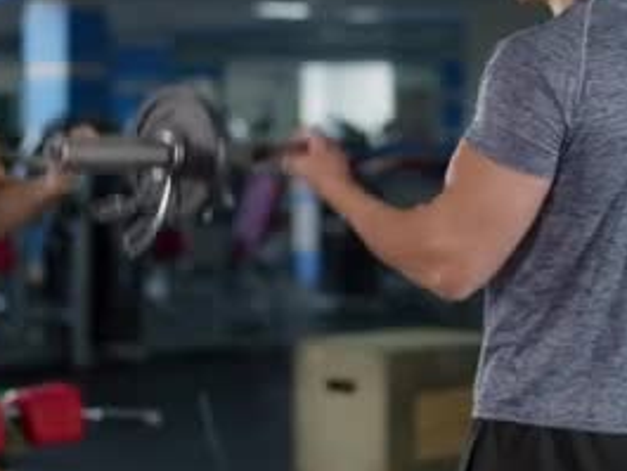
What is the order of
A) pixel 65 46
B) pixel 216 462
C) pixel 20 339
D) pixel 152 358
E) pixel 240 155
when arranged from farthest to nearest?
pixel 65 46 > pixel 152 358 > pixel 20 339 > pixel 216 462 > pixel 240 155

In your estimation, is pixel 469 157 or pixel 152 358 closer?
pixel 469 157

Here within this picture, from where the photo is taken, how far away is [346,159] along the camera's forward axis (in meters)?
2.07

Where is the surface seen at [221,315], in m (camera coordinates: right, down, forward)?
(-0.49, 0.42, 9.19)

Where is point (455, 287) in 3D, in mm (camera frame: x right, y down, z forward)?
(162, 59, 1985)

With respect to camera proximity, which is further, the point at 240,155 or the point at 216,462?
the point at 216,462

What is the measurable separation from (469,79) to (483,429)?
1.82m

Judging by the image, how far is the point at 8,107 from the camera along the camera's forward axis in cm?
316

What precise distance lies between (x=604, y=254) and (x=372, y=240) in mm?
269

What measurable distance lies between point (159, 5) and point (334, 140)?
923 cm

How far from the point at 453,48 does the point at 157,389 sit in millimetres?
3250

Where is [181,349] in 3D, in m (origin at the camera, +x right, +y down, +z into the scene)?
(-0.64, 0.55, 8.46)

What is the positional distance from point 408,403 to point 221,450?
1514 mm

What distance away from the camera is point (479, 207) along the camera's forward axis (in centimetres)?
197

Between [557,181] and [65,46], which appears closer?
[557,181]

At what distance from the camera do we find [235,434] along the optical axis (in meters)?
4.84

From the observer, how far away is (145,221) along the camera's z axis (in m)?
1.87

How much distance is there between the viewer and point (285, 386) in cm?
416

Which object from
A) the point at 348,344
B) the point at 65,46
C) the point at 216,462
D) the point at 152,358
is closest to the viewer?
the point at 348,344

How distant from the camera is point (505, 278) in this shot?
81.4 inches

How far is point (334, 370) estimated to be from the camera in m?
3.96

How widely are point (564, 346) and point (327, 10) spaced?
705 centimetres

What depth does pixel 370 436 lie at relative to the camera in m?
3.82
